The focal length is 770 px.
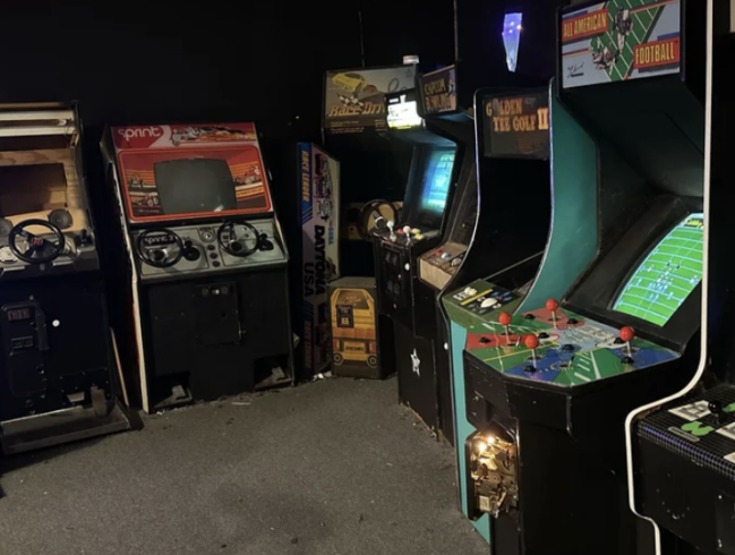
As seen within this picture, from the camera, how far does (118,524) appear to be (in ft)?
10.0

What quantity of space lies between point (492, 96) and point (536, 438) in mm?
1243

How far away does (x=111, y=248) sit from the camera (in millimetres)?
4546

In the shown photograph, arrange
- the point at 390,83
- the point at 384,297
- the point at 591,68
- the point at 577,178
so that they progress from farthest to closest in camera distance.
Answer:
1. the point at 390,83
2. the point at 384,297
3. the point at 577,178
4. the point at 591,68

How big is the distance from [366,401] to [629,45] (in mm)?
2852

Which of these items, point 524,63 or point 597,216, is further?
point 524,63

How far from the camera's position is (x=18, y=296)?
12.5 feet

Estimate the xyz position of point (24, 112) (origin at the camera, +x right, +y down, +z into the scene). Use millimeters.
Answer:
(-1742, -839, 3970)

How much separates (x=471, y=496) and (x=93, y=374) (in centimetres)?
260

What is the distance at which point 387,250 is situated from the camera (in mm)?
3734

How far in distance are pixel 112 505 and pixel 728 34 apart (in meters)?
2.87

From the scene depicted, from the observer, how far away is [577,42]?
6.19 ft

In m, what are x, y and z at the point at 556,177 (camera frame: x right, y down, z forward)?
(0.54, -0.29, 2.19)

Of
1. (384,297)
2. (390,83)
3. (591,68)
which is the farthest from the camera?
(390,83)

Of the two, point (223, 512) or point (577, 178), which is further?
point (223, 512)

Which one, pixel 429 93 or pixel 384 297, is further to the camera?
pixel 384 297

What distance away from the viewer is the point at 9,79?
4375 millimetres

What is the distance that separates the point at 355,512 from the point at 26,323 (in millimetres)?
1962

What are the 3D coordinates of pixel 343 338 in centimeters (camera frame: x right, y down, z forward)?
(-14, 36, 456)

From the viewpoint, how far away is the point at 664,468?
141 cm

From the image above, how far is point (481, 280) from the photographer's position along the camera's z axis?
275 centimetres

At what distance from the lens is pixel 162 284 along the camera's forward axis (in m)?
4.07

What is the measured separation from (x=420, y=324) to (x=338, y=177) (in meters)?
1.55
